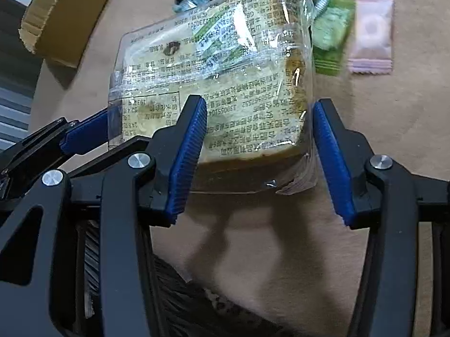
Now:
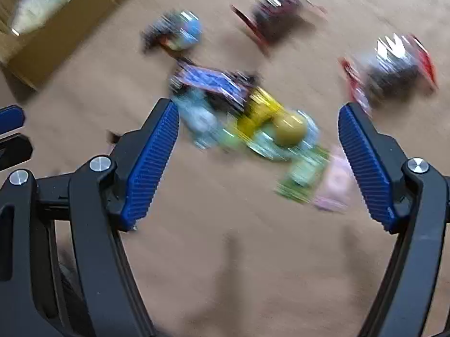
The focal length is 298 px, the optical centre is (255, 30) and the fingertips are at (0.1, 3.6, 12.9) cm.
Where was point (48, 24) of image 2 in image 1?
out of view
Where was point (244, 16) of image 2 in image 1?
out of view
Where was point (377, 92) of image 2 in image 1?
out of view
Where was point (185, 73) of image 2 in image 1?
out of view
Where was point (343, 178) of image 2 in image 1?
[377, 24]
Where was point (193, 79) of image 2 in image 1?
out of view
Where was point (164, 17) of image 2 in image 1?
out of view
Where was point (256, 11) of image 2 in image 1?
out of view
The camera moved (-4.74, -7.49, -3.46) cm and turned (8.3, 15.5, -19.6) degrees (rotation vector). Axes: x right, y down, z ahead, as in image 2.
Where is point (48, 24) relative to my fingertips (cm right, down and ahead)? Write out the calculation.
Same point in image 1: out of view, so can't triangulate
Estimated depth ~ 26.0 cm
Right of the camera ~ -22.0 cm
Down from the camera ~ -0.6 cm
From the fingertips = (right, down, depth) - fingertips = (-22.0, -0.6, 26.0) - (0.1, 3.6, 12.9) = (-22.1, -4.2, 13.1) cm
Between the fingers? no
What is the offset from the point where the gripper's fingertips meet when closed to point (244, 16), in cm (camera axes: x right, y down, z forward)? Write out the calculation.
Same point in image 1: out of view, so can't triangulate
Estimated depth ~ 27.7 cm
Right of the camera = (x - centre x) * depth / focal length = (244 - 255) * 27.7 / 298 = -1.0 cm
Down from the camera = (y - centre y) * depth / focal length = (16 - 30) * 27.7 / 298 = -1.3 cm
From the fingertips = (right, down, depth) - fingertips = (-1.0, -1.3, 27.7) - (0.1, 3.6, 12.9) = (-1.1, -4.9, 14.8) cm
Between the fingers? no
